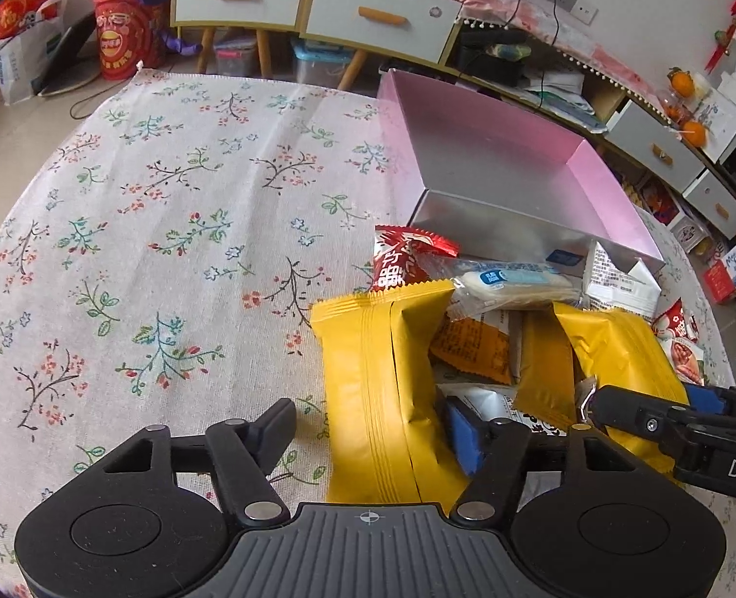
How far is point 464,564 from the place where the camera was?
4.4cm

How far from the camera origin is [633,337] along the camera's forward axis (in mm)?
154

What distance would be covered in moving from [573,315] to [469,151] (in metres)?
0.20

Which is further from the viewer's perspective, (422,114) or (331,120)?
(422,114)

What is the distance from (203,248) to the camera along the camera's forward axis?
196 mm

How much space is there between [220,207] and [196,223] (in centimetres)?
2.0

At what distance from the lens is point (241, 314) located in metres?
0.18

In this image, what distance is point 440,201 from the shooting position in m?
0.20

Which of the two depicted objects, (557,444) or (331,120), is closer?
(557,444)

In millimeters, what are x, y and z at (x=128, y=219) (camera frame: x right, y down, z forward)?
(-154, -53, 193)

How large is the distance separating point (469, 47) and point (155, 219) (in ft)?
3.00

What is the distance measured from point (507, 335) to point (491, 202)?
0.13 m

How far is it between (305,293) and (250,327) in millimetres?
36

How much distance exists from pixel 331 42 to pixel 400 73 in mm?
689

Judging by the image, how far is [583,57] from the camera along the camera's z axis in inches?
27.68

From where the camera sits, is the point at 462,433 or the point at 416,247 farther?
the point at 416,247

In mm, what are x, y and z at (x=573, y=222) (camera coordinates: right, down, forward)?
(197, -76, 306)

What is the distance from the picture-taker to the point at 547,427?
14.2cm

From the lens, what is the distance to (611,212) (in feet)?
1.03

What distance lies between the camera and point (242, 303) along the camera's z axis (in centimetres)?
18.3

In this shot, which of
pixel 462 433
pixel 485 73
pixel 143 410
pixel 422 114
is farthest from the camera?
pixel 485 73

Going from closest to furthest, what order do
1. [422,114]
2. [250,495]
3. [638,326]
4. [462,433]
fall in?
[250,495], [462,433], [638,326], [422,114]

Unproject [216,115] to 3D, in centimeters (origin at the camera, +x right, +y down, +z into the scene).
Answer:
(-13.2, -16.2, 26.9)
